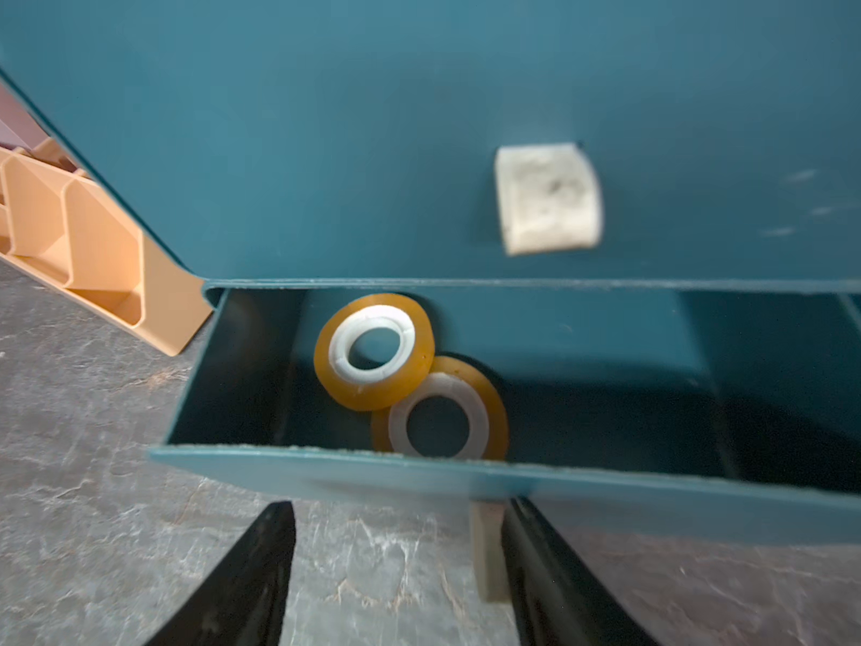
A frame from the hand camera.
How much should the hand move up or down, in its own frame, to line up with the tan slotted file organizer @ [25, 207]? up: 30 mm
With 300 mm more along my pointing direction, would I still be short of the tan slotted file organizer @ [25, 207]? no
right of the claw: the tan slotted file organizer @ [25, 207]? no
